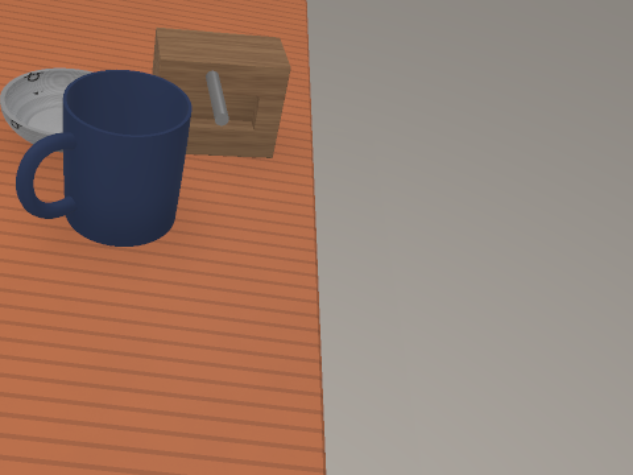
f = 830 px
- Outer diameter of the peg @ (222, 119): 1cm
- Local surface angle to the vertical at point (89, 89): 0 deg
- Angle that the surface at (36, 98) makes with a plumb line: 43 deg
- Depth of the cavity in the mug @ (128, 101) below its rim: 8cm
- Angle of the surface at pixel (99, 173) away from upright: 1 deg
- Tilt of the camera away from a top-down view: 52 deg
